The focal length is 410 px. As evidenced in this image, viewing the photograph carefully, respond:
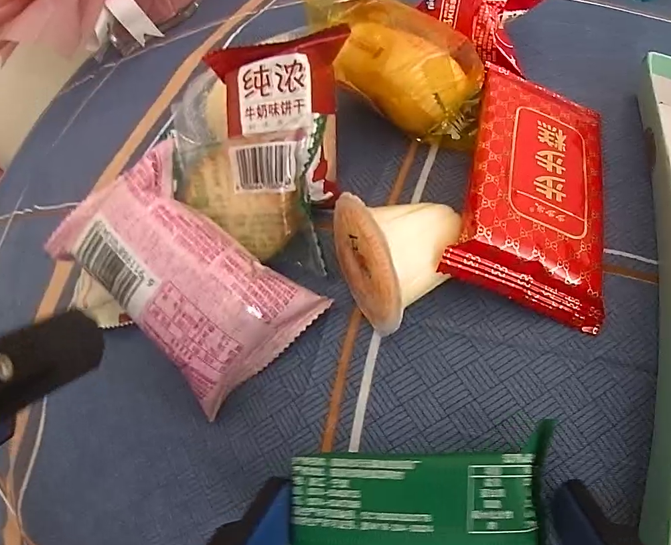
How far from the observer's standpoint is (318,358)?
148mm

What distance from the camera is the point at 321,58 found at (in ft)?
0.488

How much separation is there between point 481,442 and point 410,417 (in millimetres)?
25

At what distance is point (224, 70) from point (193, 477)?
16.4 centimetres

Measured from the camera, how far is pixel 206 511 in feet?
0.441

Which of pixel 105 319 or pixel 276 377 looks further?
pixel 105 319

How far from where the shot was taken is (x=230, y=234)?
0.502ft

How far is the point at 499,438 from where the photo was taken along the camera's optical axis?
11.4 centimetres

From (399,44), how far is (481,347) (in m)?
0.130

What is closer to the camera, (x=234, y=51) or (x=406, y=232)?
(x=406, y=232)

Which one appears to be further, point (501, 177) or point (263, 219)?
point (263, 219)

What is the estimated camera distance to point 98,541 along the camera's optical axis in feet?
0.475

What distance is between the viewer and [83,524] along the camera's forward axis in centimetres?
15.2

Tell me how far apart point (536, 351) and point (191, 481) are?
0.139 meters

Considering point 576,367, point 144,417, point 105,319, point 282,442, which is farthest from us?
point 105,319

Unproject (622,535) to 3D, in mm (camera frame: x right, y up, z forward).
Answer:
(60, -54, 58)

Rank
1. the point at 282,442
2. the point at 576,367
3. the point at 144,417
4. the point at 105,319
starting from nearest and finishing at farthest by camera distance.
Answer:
the point at 576,367, the point at 282,442, the point at 144,417, the point at 105,319

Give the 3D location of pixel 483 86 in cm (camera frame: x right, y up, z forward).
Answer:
(5.7, 8.3, 15.5)

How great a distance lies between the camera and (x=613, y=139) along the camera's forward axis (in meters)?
0.153

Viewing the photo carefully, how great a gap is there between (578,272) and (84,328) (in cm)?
14.9

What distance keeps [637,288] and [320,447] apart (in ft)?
0.423

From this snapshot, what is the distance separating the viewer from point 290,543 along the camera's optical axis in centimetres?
9.5

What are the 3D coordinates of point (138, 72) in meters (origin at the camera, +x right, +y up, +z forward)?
(-0.215, 0.221, 0.366)
